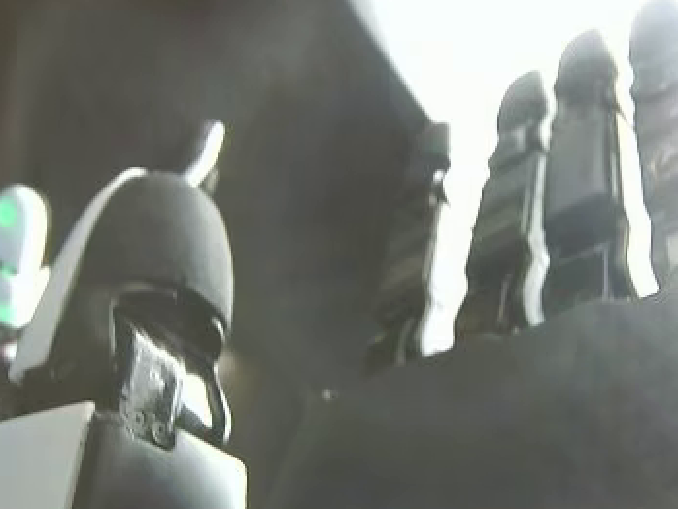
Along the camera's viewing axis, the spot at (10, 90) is 915 millimetres out.
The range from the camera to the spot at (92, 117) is 931 millimetres.
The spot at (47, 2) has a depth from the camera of 891 millimetres.
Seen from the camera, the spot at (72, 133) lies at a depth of 935 millimetres.
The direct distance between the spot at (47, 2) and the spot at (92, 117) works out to 151 millimetres.
